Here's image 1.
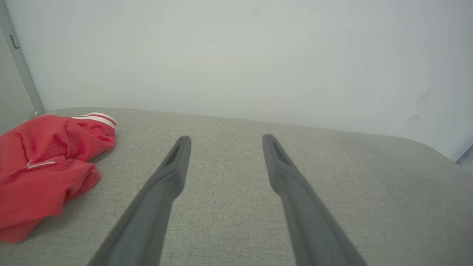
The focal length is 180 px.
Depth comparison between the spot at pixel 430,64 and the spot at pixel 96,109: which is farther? The spot at pixel 430,64.
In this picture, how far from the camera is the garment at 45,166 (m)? 0.181 m.
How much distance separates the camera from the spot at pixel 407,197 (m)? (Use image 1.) 0.300 m.
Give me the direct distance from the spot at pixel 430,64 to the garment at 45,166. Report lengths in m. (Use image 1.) 1.038 m.
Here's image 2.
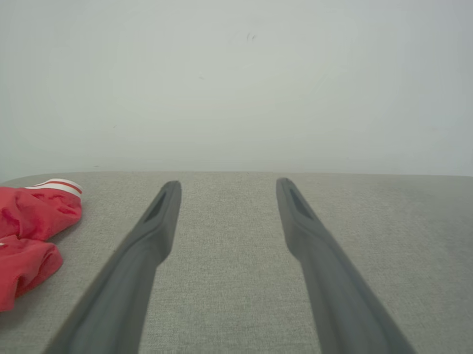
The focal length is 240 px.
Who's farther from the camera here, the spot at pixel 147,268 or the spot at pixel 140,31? The spot at pixel 140,31.
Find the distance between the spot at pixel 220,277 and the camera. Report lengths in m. 0.248 m.
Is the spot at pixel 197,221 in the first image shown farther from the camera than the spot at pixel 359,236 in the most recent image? No.
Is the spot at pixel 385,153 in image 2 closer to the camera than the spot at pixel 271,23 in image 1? No.
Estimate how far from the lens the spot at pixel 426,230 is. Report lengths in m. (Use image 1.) 0.249 m.
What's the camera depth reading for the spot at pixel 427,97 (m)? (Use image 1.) 0.679 m.
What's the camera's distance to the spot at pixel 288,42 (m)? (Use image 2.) 0.525 m.
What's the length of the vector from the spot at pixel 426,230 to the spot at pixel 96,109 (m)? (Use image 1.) 0.674 m.
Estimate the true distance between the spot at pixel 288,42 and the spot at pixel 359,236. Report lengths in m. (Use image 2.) 0.436 m.
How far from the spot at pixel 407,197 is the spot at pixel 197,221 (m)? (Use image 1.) 0.355 m.
